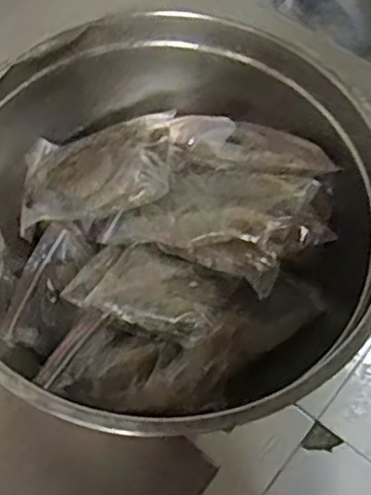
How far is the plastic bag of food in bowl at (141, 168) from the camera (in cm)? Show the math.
Opposite edges: (24, 179), (233, 131)
True size ≈ 17.0 cm
Apparent size = √((233 - 24)² + (179 - 131)²) = 214 px
Focal length ≈ 680 px
Depth = focal length · true size / apparent size = 680 · 17.0 / 214 = 54.0 cm
